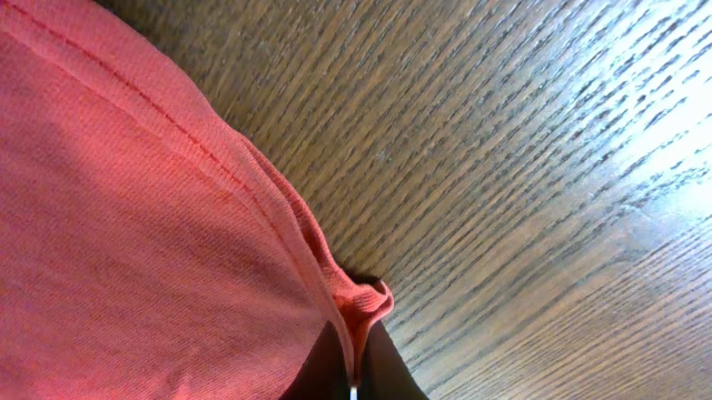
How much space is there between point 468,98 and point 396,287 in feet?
0.158

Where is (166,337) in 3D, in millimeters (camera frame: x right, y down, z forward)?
(-53, 40, 103)

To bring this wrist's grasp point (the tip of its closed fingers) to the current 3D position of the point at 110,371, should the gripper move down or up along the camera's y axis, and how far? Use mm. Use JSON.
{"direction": "down", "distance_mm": 19}

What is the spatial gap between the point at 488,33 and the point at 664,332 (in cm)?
9.2

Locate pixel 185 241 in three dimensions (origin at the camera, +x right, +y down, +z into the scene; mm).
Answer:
(-40, 10, 86)

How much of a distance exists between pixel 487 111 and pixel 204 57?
0.182 feet

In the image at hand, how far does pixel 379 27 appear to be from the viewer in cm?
6.4

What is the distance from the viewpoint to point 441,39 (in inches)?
2.55

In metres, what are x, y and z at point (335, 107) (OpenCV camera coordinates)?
(-0.003, -0.018, 0.071)

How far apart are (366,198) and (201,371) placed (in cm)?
7.8

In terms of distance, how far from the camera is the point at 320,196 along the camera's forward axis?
8.0 cm

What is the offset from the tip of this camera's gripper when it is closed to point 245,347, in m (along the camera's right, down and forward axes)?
(-0.031, 0.008, 0.008)

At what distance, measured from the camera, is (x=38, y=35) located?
0.066 m

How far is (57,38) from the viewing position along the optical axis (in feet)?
0.218

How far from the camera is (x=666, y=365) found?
0.328 feet

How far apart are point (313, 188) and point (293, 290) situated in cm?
2.9

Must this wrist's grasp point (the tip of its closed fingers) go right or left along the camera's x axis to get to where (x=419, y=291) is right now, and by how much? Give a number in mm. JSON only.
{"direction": "right", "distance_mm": 17}

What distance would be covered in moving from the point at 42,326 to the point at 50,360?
15mm

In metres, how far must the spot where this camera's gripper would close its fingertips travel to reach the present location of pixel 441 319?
0.024

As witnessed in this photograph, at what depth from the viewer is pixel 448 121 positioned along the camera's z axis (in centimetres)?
7.2

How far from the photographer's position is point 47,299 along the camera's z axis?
0.098 meters

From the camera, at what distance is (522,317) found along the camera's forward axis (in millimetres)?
94
